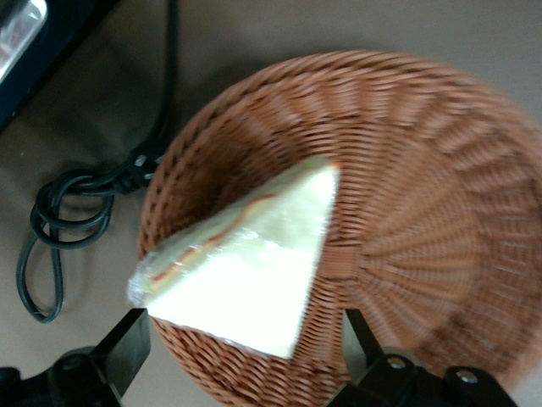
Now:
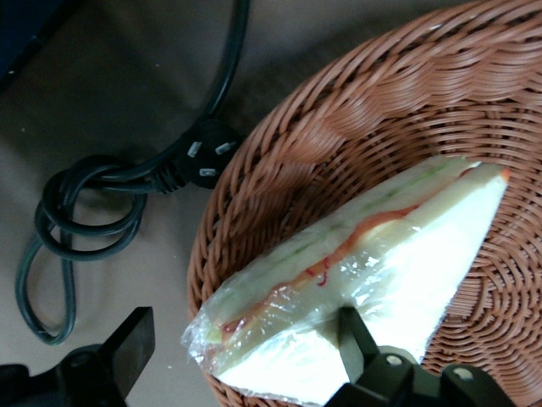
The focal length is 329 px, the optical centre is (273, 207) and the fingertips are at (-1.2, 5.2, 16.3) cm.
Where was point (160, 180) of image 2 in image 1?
[120, 184]
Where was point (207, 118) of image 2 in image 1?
[152, 138]
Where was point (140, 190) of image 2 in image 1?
[107, 193]
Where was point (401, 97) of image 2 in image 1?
[276, 116]
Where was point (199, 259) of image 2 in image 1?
[143, 236]
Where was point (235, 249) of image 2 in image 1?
[169, 228]
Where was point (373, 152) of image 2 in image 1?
[269, 155]
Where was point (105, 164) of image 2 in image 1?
[81, 175]
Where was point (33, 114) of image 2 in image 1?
[29, 143]
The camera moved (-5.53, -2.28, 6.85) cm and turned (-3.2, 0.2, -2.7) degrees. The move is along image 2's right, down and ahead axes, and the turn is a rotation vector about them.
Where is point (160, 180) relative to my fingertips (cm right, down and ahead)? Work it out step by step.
Same point in image 1: (120, 184)
Lens distortion: small
Without the rotation = (120, 184) rotated by (3.2, -0.2, 2.7) degrees = (119, 158)
Parallax in x = 119 − 160 = -41 px
Pixels from centre = 119 − 273 = -154 px
Depth = (focal length × move right − pixels from centre × move ahead) / parallax = (329 × (-5.53) − (-154) × 6.85) / (-41) = (-1819.37 − (-1054.9)) / (-41) = -764.47 / (-41) = 18.6 cm
Right of the camera = (x − centre x) × depth / focal length = (160 − 273) × 18.6 / 329 = -6.4 cm
Down from the camera = (y − centre y) × depth / focal length = (180 − 207) × 18.6 / 329 = -1.5 cm
Offset = (right, down, depth) − fingertips = (-6.4, -1.5, 18.6) − (-1.2, 5.2, 16.3) = (-5.2, -6.7, 2.3) cm
Between the fingers? no
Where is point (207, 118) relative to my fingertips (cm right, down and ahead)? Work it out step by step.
Same point in image 1: (152, 138)
Lens distortion: small
Without the rotation = (152, 138) rotated by (3.2, -0.2, 2.7) degrees = (153, 113)
Parallax in x = 153 − 207 = -54 px
Pixels from centre = 153 − 273 = -120 px
Depth = (focal length × move right − pixels from centre × move ahead) / parallax = (329 × (-5.53) − (-120) × 6.85) / (-54) = (-1819.37 − (-822)) / (-54) = -997.37 / (-54) = 18.5 cm
Right of the camera = (x − centre x) × depth / focal length = (207 − 273) × 18.5 / 329 = -3.7 cm
Down from the camera = (y − centre y) × depth / focal length = (118 − 207) × 18.5 / 329 = -5.0 cm
Offset = (right, down, depth) − fingertips = (-3.7, -5.0, 18.5) − (-1.2, 5.2, 16.3) = (-2.5, -10.2, 2.2) cm
Between the fingers? no
